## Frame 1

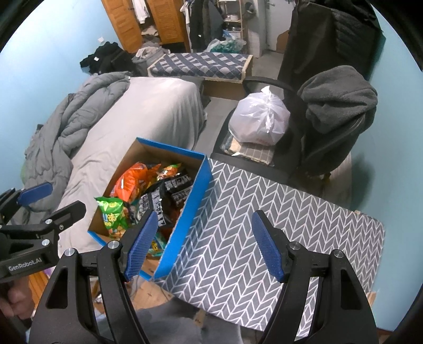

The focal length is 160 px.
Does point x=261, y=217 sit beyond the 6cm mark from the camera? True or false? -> True.
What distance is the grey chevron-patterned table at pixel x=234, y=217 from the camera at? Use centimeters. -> 40.0
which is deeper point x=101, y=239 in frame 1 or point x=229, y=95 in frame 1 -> point x=229, y=95 in frame 1
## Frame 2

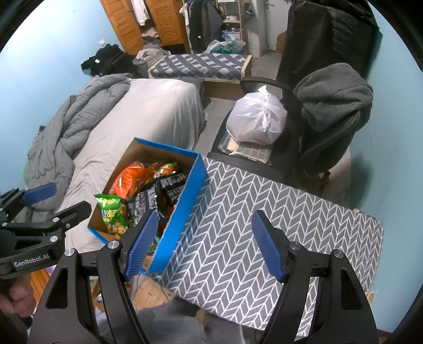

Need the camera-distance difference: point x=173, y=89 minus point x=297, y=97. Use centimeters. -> 63.1
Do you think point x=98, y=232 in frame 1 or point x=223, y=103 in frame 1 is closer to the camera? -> point x=98, y=232 in frame 1
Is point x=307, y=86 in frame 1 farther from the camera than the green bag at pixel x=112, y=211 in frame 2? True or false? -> True.
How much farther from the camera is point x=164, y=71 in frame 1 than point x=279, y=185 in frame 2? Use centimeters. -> 107.1
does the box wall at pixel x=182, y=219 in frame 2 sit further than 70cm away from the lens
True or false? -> False.
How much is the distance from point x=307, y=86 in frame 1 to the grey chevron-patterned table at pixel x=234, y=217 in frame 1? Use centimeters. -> 50.3
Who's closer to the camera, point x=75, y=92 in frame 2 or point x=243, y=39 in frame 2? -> point x=75, y=92 in frame 2
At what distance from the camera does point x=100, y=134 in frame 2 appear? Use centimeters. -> 107.9
